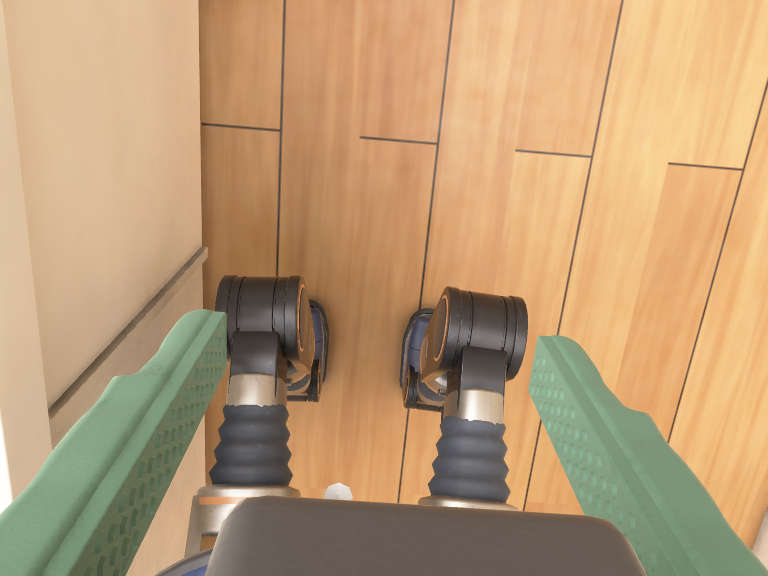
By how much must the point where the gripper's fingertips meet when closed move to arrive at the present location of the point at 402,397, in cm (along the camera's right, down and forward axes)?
(3.9, 20.9, 113.5)

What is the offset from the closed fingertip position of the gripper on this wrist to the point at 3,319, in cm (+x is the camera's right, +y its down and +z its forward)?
(-24.9, 0.4, 24.7)

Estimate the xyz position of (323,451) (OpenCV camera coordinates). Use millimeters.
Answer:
(-129, 348, 1346)

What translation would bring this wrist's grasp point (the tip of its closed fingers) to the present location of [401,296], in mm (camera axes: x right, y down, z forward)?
(35, 0, 1059)

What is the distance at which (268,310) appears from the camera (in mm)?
781

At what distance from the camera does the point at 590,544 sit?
0.046 m

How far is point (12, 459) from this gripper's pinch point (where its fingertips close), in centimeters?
38.7

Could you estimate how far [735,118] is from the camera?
1117 millimetres

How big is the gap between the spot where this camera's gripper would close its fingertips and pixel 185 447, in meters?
0.057

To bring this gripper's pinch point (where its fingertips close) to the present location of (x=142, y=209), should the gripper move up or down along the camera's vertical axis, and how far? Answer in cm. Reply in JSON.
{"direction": "up", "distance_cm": 11.6}

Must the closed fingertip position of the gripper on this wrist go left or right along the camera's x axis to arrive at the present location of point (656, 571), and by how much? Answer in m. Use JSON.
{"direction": "right", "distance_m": 0.042}

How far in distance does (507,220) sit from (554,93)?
236 millimetres

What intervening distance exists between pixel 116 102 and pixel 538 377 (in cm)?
66.6

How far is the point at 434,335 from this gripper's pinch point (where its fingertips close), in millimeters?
701

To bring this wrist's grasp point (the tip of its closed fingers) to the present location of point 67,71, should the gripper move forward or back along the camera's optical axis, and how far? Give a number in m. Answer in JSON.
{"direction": "forward", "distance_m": 0.409}

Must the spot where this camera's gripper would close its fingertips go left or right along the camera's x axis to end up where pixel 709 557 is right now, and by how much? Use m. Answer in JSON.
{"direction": "right", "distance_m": 0.048}

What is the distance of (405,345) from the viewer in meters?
1.238

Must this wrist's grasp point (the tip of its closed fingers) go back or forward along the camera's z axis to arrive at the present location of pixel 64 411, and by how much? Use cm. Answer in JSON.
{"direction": "forward", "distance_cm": 43.3}

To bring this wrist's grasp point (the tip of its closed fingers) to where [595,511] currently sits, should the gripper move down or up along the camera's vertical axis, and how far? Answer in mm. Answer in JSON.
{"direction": "down", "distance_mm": 25}

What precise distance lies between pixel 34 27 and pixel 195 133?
0.495 m
